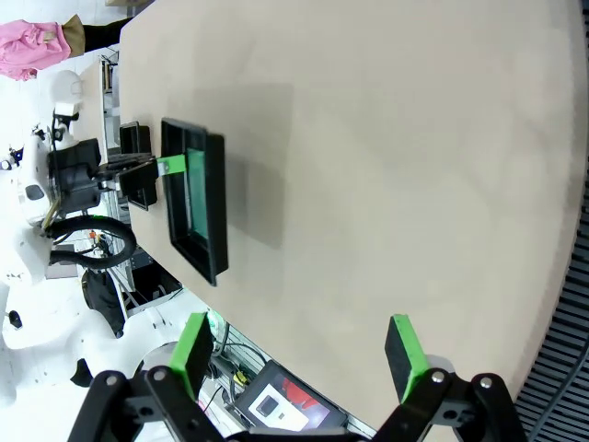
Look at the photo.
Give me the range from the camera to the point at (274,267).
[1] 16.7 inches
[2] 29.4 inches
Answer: 1
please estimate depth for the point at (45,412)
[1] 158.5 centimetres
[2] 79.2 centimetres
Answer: 1
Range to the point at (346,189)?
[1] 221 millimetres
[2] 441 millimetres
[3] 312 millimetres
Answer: 3
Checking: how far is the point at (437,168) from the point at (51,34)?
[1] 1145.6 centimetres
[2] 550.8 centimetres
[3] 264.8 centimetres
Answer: 3
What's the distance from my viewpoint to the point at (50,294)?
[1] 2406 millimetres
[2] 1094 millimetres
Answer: 1
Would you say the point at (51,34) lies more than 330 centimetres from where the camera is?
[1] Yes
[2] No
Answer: 2
